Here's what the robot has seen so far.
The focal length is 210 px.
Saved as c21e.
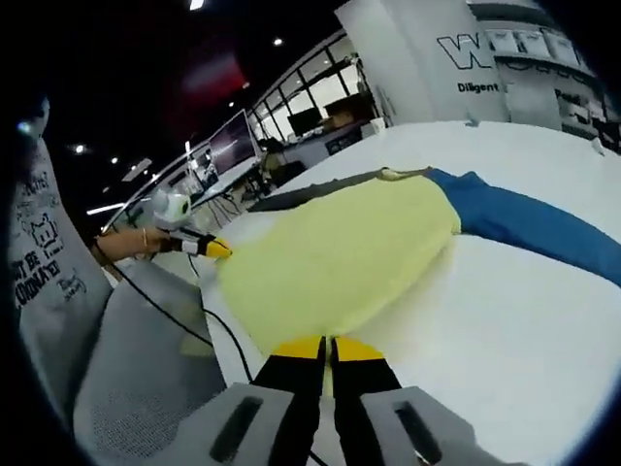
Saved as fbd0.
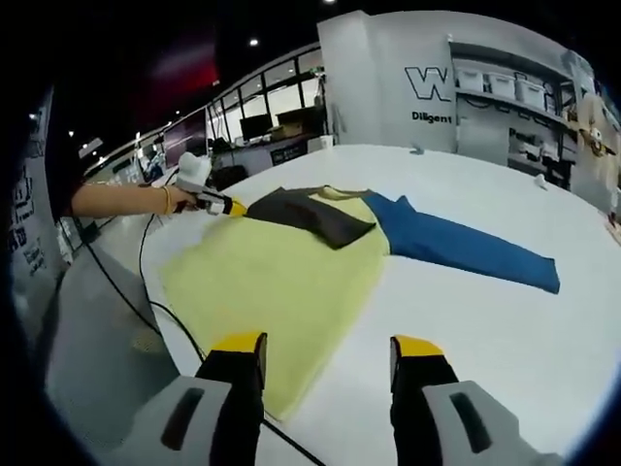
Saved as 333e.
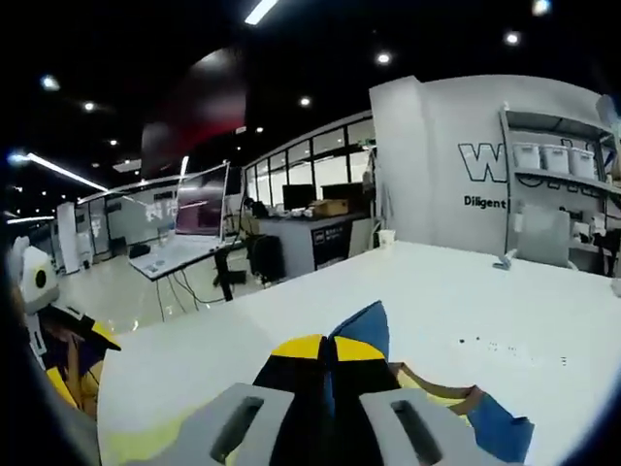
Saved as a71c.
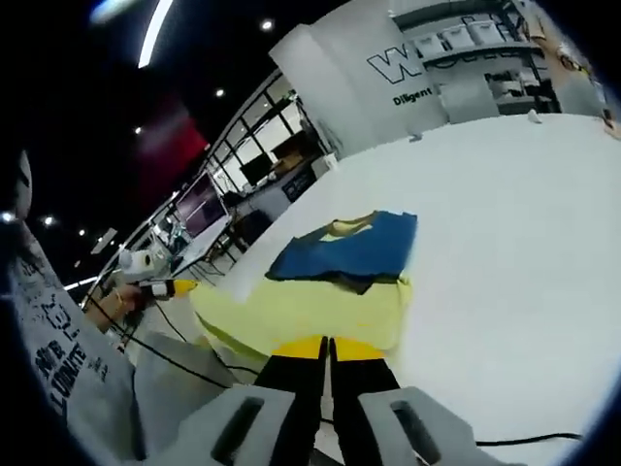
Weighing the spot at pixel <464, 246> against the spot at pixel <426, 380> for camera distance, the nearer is the spot at pixel <426, 380>.
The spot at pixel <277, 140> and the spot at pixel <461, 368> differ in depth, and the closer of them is the spot at pixel <461, 368>.
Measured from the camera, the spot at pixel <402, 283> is 10.5 in away.
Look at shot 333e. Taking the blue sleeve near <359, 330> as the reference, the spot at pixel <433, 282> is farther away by 14.3 in.
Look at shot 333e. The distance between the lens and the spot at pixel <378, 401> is 2.0 in.
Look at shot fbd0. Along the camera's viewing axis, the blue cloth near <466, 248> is 10.3 in out.
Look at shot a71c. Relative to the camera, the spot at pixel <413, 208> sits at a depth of 15.9 in.
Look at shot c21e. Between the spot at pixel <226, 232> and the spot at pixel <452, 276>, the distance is 24.4 in.
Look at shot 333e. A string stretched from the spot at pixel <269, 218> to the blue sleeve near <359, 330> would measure 107.2 in.
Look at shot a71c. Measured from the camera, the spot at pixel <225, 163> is 199.5 in away.
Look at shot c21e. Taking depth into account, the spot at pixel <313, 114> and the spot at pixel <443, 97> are 75.6 in apart.
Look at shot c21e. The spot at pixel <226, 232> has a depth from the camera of 24.1 in.
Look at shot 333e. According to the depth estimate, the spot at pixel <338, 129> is 143.7 in from the camera.
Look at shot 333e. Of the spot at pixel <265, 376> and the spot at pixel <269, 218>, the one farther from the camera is the spot at pixel <269, 218>.
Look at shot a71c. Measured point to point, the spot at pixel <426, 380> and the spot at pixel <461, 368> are 1.5 in apart.
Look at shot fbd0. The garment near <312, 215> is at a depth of 15.0 in.
